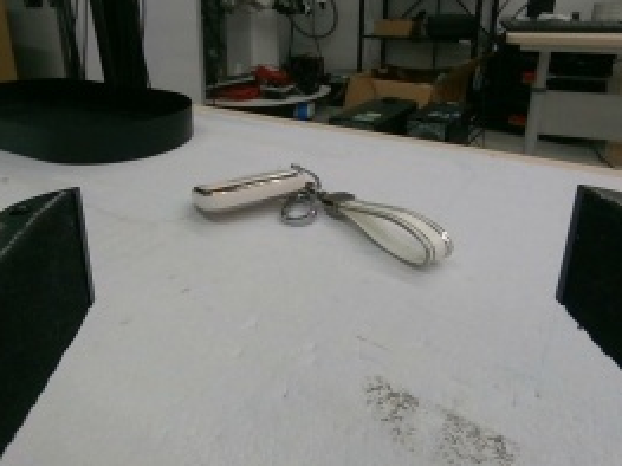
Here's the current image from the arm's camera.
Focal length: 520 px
the white strap @ <431, 247> - width:
0.025 m
the white strap @ <431, 247> depth estimate:
0.246 m
